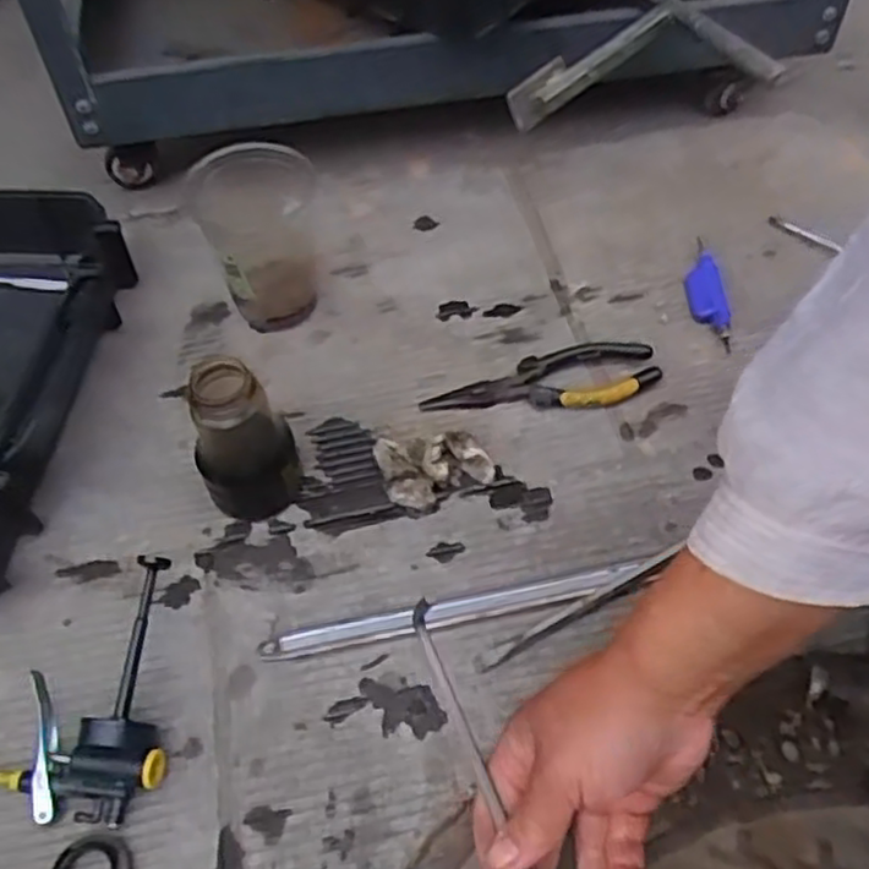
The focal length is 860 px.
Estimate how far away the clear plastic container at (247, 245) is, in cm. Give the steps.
Edges: (258, 141), (258, 332)
True span across the view ≈ 14.5 cm
Apparent span = 332 − 141 = 191 px
Distance = focal length × true span ÷ apparent span = 860 × 14.5 ÷ 191 = 65.3 cm
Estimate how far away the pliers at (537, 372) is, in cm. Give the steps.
Edges: (419, 401), (657, 381)
True span across the view ≈ 17.6 cm
Apparent span = √((657 − 419)² + (401 − 381)²) = 239 px
Distance = focal length × true span ÷ apparent span = 860 × 17.6 ÷ 239 = 63.3 cm
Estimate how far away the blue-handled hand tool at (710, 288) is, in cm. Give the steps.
Edges: (697, 237), (729, 352)
True span across the view ≈ 9.5 cm
Apparent span = √((729 − 697)² + (352 − 237)²) = 119 px
Distance = focal length × true span ÷ apparent span = 860 × 9.5 ÷ 119 = 68.7 cm
